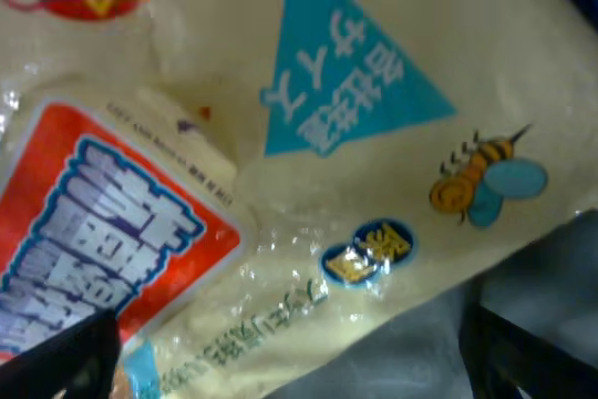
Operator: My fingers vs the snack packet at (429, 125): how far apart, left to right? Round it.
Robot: My estimate is 1 inch to the right.
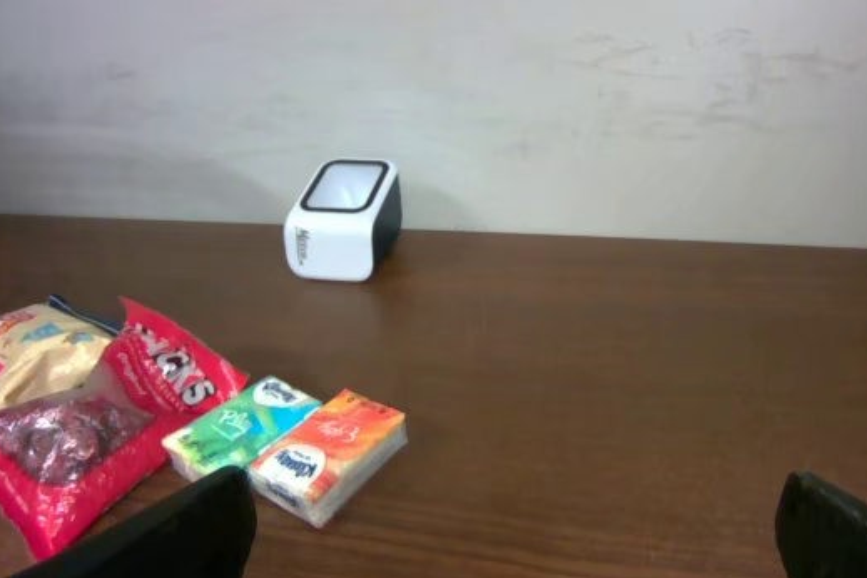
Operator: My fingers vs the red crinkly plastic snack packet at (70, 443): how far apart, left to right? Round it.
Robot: My estimate is 9 inches to the left.
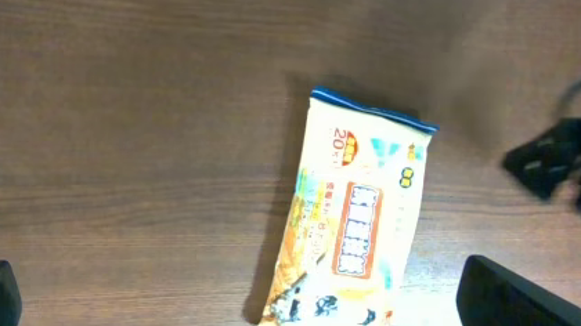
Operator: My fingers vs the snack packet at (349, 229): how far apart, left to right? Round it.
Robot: My estimate is 4 inches to the right.
